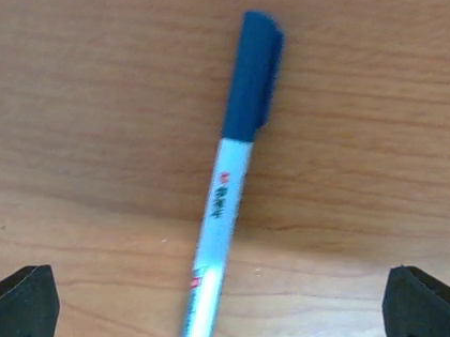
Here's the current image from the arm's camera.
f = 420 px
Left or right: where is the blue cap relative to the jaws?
right
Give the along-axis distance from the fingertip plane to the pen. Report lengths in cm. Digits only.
4.9
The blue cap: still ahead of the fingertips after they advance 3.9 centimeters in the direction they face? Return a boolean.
true
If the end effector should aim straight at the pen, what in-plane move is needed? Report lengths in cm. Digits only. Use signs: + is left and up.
[-0.6, +1.2]
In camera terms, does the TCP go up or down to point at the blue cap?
up
